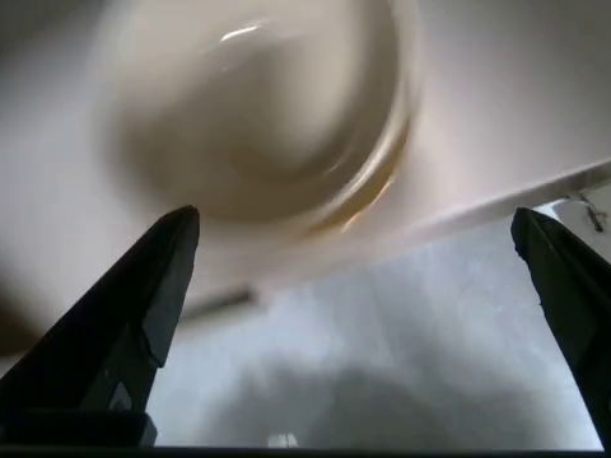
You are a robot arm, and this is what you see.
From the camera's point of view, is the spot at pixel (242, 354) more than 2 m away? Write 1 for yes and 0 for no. 0
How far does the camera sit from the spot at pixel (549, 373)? The camera is 0.559 m from the spot at pixel (549, 373).
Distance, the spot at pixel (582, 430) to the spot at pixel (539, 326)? Around 0.151 m, point to point.
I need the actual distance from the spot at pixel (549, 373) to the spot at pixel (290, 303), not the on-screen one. About 0.395 m, straight-line.
